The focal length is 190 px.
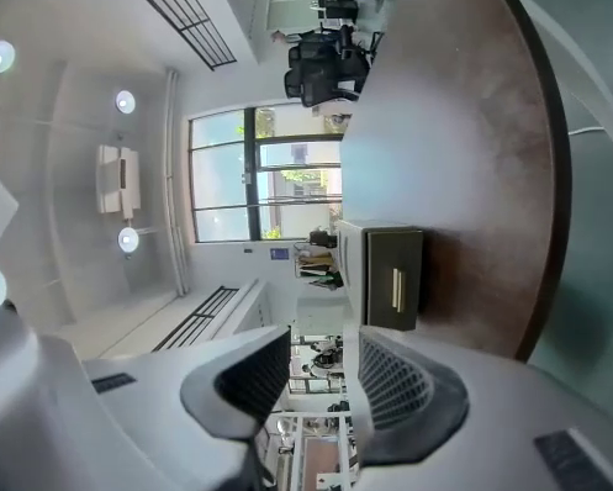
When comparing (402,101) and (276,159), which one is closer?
(402,101)

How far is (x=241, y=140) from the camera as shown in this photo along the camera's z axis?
4359 millimetres

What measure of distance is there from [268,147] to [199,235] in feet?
10.272

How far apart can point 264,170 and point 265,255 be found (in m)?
2.188

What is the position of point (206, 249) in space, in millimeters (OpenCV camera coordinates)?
(-2752, 138, 4863)

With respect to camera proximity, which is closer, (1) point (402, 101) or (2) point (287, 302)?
(1) point (402, 101)

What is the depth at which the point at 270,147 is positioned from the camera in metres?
4.384

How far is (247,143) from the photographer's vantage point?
4.339 metres

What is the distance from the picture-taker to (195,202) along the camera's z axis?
16.009 ft

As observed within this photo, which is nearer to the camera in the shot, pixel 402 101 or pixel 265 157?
pixel 402 101

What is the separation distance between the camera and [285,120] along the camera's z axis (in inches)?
163.88

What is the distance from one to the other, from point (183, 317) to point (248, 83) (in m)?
5.884

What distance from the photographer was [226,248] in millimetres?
4797

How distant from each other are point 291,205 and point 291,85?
332.8cm

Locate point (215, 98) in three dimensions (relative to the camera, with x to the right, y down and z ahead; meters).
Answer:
(-2.477, -3.806, 3.850)

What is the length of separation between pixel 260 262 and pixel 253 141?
10.249 ft

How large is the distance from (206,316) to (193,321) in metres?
0.310

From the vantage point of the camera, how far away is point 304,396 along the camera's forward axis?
224.32 inches

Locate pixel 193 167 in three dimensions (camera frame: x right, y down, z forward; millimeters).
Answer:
(-3255, -2171, 4645)

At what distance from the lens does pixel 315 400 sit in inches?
221.89

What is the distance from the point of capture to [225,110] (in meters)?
3.982
